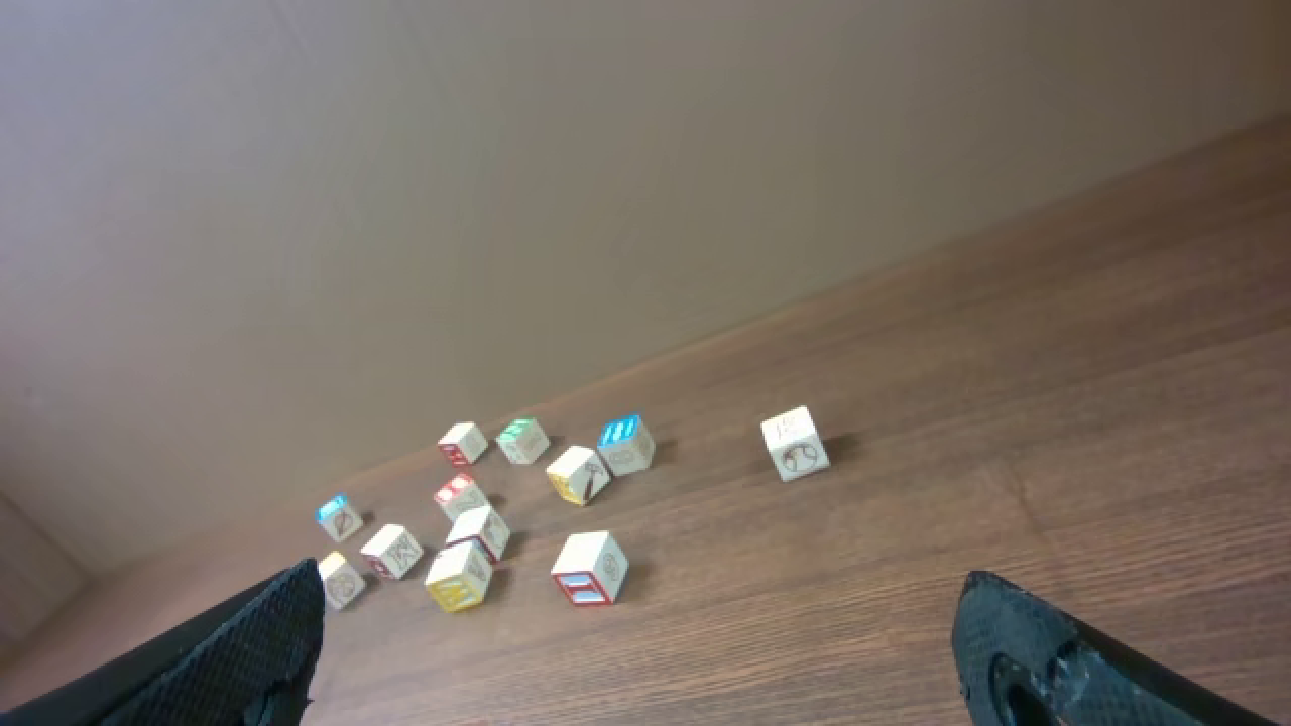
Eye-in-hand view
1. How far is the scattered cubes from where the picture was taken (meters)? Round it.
0.37
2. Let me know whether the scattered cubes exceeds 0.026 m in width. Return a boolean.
true
